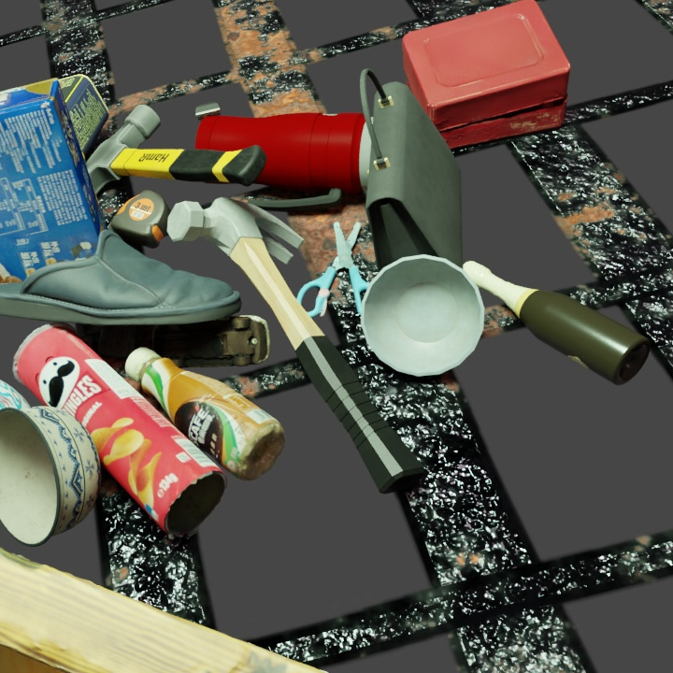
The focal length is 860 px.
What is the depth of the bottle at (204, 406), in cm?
75.9
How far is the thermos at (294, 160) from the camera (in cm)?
93.6
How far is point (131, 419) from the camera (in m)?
0.719
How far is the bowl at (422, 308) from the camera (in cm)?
76.7
